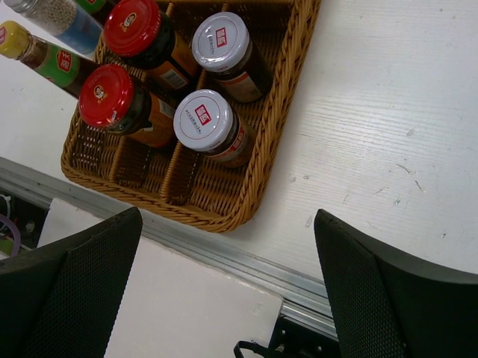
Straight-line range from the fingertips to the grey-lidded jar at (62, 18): forty-two centimetres.
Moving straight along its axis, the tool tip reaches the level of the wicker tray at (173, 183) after fourteen centimetres.
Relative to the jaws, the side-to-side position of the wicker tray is seven centimetres to the left.
